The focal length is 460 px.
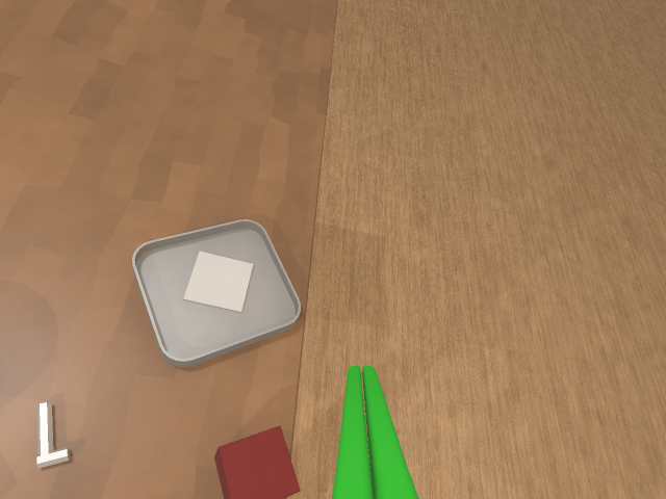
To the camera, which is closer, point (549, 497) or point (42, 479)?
point (42, 479)

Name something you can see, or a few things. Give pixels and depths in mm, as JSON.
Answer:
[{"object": "cube", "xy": [256, 467], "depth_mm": 337}, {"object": "hex key", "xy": [47, 439], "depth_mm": 345}, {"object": "tray", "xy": [204, 323], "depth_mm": 431}, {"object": "tile", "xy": [219, 282], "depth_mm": 455}]

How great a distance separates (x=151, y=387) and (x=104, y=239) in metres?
0.157

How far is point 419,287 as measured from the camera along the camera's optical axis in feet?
5.545

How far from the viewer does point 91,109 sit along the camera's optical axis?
53.2cm

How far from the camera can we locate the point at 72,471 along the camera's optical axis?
345 millimetres

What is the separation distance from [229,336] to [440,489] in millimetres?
1158

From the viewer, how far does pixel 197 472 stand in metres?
0.368

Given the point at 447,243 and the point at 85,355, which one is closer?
the point at 85,355

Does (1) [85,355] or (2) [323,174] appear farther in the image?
(2) [323,174]

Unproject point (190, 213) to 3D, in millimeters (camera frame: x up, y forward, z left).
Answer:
(39, 495, 154)

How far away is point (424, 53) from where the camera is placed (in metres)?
2.564

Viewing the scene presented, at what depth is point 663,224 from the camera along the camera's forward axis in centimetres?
233.1

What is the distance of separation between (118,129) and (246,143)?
0.146m

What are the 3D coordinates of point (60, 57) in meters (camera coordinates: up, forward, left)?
(0.236, 0.562, 0.334)

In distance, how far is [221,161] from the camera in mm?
545

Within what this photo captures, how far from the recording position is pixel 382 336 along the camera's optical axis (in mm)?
1538

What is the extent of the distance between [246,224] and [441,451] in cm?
117.5
